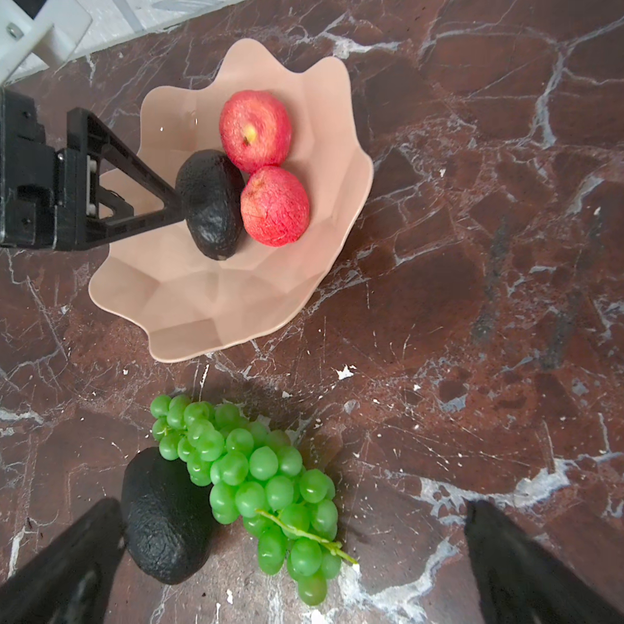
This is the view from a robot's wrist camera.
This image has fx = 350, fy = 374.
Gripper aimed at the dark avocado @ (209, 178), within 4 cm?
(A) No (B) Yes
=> (A) No
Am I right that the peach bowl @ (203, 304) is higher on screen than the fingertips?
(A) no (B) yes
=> (B) yes
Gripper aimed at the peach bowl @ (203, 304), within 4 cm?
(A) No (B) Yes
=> (A) No
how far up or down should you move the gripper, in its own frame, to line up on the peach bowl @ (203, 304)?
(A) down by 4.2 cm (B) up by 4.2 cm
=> (A) down by 4.2 cm
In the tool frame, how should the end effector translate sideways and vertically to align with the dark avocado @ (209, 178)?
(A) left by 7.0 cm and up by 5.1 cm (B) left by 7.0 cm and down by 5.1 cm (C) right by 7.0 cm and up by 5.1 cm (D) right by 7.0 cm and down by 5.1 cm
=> (A) left by 7.0 cm and up by 5.1 cm
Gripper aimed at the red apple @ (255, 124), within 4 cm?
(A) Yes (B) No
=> (B) No
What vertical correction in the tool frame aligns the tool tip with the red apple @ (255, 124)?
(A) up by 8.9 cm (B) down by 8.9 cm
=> (A) up by 8.9 cm
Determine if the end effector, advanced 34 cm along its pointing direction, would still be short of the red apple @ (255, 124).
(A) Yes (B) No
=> (B) No
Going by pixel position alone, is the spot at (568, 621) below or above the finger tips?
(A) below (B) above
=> (A) below
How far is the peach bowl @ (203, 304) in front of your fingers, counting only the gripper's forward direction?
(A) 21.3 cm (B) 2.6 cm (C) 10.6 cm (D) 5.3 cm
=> (A) 21.3 cm
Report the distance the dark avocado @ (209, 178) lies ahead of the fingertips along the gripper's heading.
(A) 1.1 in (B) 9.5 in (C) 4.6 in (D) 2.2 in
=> (B) 9.5 in
